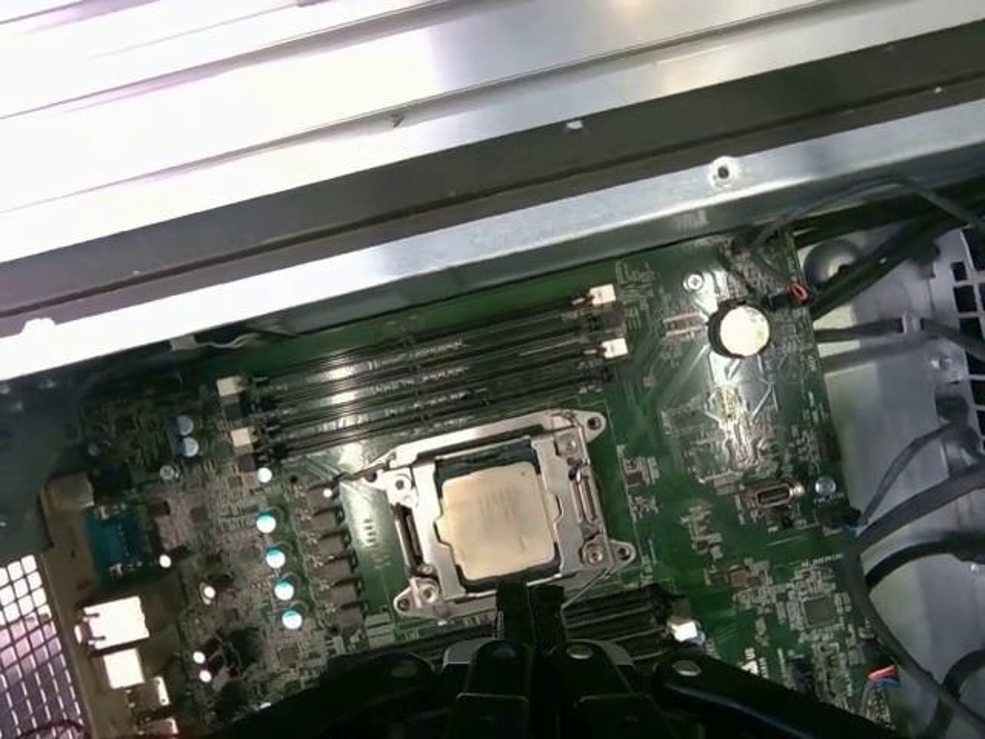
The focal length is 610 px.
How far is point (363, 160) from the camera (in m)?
0.273
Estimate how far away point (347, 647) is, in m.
0.256
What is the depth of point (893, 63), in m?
0.096
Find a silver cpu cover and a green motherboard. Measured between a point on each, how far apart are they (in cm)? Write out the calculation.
Silver cpu cover: at (494, 501), depth ≈ 24.4 cm
Green motherboard: at (716, 476), depth ≈ 25.1 cm
Gap in the image plane ≈ 9.2 cm
Depth gap = 25.1 - 24.4 = 0.7 cm
Distance = √(gap in the image plane² + depth gap²) = √(9.2² + 0.7²) = 9.2 cm
